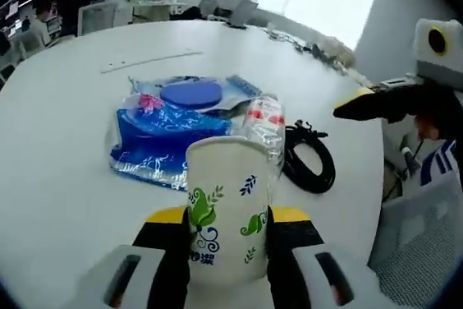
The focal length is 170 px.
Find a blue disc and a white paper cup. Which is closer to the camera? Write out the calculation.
Blue disc: pixel (199, 94), depth ~ 28.1 cm
White paper cup: pixel (227, 172), depth ~ 8.9 cm
Comparison: 8.9 < 28.1
Closer: white paper cup
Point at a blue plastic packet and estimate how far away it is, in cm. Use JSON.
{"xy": [158, 130], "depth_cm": 18.1}
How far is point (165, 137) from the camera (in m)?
0.179
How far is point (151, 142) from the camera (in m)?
0.178
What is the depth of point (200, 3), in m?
2.291
